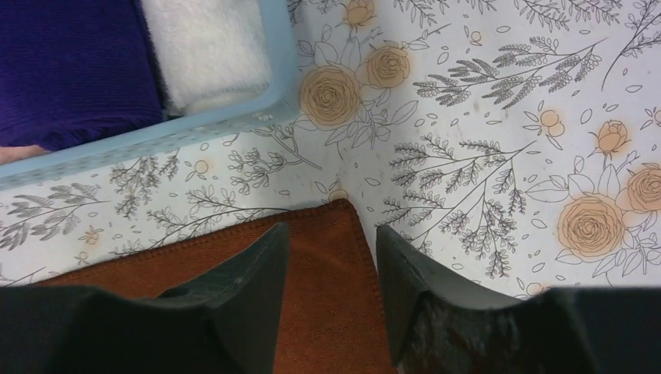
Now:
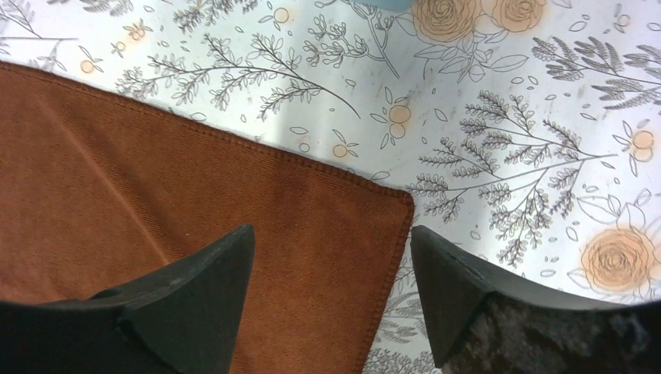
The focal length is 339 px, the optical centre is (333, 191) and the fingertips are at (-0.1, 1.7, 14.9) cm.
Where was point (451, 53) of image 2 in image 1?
[354, 128]
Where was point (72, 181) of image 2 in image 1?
out of view
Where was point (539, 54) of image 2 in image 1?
[425, 93]
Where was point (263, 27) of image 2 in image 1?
[192, 183]
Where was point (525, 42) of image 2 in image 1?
[408, 90]
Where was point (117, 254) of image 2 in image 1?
out of view
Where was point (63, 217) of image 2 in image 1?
out of view
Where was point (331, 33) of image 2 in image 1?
[248, 161]
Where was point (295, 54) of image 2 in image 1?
[227, 192]
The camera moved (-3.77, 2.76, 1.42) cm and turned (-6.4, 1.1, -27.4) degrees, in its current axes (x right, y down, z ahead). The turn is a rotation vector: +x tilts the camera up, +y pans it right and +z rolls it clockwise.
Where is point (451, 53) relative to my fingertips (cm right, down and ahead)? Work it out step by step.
Match in image 1: (354, 128)
Lens distortion: small
Without the rotation = (354, 128) rotated by (6.4, -1.1, 27.4) degrees = (384, 105)
Shift in x = 384 - 451 = -67 px
Pixels from centre = 384 - 333 = 51 px
Depth = (focal length * move right - pixels from centre * move ahead) / shift = (339 * (-3.77) - 51 * 1.42) / (-67) = (-1278.03 - 72.42) / (-67) = -1350.45 / (-67) = 20.2 cm
Right of the camera = (x - centre x) * depth / focal length = (451 - 333) * 20.2 / 339 = 7.0 cm
Down from the camera = (y - centre y) * depth / focal length = (53 - 191) * 20.2 / 339 = -8.2 cm
From the fingertips = (right, down, depth) - fingertips = (7.0, -8.2, 20.2) - (-0.1, 1.7, 14.9) = (7.1, -9.9, 5.3) cm
Would closing now pinch that exact spot? no
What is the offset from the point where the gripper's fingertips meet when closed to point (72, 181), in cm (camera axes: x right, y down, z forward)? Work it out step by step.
Match in image 1: out of view, so can't triangulate
Depth by eye: about 23.1 cm
Right of the camera: about -18.0 cm
Down from the camera: about -0.6 cm
From the fingertips = (right, down, depth) - fingertips = (-18.0, -0.6, 23.1) - (-0.1, 1.7, 14.9) = (-17.9, -2.3, 8.2) cm
Would closing now pinch that exact spot? no
